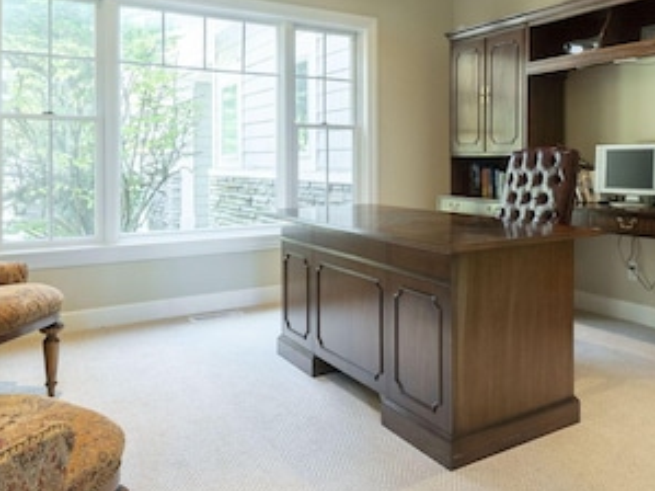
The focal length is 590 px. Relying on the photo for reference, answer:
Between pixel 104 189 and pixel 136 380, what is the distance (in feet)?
5.38

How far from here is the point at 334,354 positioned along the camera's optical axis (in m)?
3.09

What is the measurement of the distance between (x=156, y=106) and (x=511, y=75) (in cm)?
271

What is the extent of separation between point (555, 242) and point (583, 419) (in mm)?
843

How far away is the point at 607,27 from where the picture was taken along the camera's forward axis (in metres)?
3.69

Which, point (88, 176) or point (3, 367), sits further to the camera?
point (88, 176)

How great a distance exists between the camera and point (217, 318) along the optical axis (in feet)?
14.9

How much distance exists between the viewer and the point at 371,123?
16.8 ft

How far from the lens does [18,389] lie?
325 cm

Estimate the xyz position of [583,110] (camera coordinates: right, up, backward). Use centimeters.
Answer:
(197, 104, -428)

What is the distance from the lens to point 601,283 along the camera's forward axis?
170 inches

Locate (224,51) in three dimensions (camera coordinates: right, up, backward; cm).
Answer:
(-79, 155, -474)

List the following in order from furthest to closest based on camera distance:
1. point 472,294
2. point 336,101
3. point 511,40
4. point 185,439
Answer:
1. point 336,101
2. point 511,40
3. point 185,439
4. point 472,294

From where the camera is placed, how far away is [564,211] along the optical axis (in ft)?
9.51

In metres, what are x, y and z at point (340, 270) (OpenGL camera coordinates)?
(0.08, -0.11, -2.98)

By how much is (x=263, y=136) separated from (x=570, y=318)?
10.3 feet

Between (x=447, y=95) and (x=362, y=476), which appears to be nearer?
(x=362, y=476)

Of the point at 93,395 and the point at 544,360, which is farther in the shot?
the point at 93,395

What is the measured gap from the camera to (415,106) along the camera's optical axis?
211 inches

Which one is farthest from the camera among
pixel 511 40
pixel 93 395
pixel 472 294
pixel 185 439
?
pixel 511 40

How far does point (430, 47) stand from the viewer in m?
5.38

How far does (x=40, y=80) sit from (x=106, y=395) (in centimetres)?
230

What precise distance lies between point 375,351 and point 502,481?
81 cm
